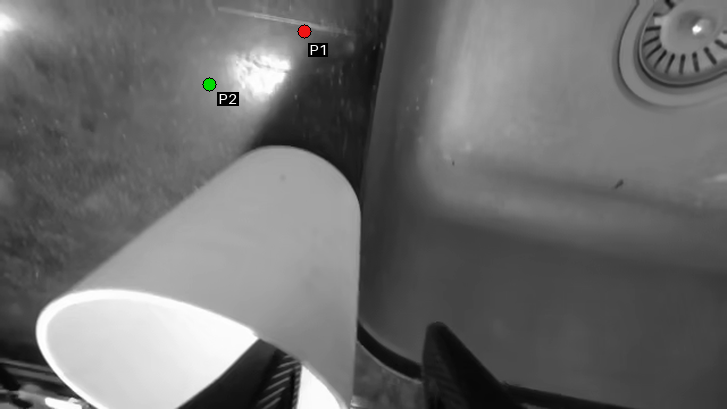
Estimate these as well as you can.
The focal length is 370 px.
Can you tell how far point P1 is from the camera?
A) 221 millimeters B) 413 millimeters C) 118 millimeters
C
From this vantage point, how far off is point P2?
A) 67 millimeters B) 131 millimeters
B
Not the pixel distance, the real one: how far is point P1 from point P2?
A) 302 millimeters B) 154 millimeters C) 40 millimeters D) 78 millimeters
C
